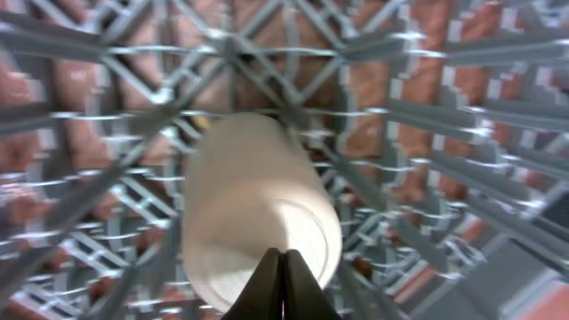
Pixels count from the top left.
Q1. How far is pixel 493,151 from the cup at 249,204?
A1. 19.5 cm

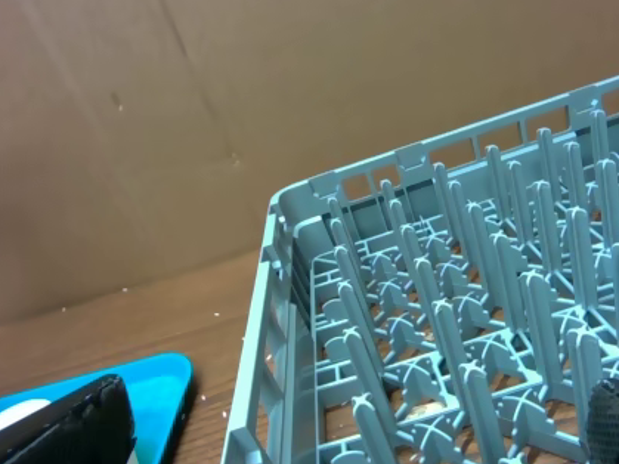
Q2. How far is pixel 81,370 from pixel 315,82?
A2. 40.7 cm

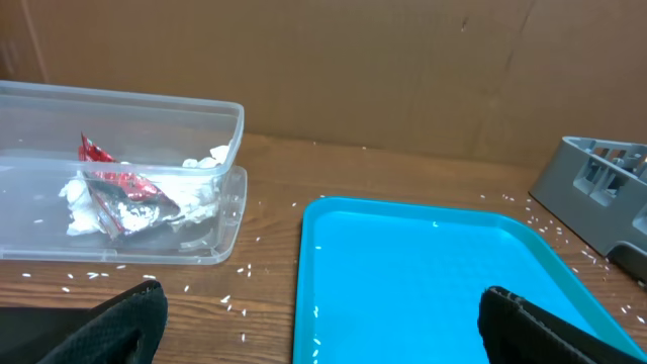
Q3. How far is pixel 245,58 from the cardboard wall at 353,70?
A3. 18.3 cm

